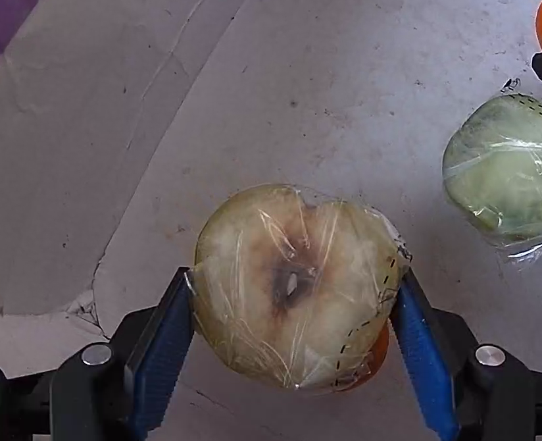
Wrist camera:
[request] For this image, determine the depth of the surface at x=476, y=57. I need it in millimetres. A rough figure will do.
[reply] 177 mm
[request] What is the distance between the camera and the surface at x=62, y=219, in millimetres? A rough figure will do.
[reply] 143 mm
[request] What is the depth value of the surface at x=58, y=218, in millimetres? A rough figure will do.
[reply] 141 mm
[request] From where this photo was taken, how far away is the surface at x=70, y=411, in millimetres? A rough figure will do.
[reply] 61 mm
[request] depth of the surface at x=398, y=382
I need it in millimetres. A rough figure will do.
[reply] 154 mm
